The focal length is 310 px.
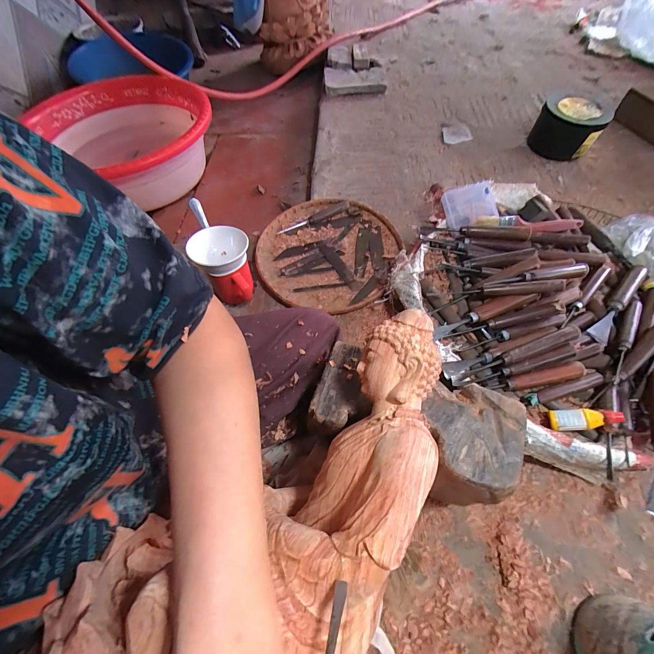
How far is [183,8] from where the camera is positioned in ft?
4.880

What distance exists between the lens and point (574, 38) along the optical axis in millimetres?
998

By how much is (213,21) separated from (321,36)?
53.5cm

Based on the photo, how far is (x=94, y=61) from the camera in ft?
3.650

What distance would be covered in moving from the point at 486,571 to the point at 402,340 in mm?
314

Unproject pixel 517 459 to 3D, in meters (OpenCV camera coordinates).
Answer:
(0.169, 0.118, 0.274)

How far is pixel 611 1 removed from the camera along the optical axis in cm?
101.3

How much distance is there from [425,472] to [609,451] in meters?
0.300

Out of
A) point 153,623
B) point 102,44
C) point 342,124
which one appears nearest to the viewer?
point 153,623

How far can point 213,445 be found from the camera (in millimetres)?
183

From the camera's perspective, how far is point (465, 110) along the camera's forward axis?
0.848 m

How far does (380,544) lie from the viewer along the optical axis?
0.187 meters

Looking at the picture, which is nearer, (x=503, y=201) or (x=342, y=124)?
(x=503, y=201)

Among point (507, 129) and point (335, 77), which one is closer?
point (507, 129)

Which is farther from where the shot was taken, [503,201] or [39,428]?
[503,201]

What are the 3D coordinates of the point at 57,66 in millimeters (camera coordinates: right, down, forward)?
(-979, -946, 1121)

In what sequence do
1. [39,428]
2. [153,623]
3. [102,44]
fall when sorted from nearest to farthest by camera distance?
[153,623] < [39,428] < [102,44]

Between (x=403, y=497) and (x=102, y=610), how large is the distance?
0.626 ft

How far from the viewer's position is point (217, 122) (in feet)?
3.651

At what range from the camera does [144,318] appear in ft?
0.657

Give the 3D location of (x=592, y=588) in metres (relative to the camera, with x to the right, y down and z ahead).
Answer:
(0.299, 0.295, 0.348)

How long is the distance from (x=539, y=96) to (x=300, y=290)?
88.5cm

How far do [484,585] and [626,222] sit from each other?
0.615 meters
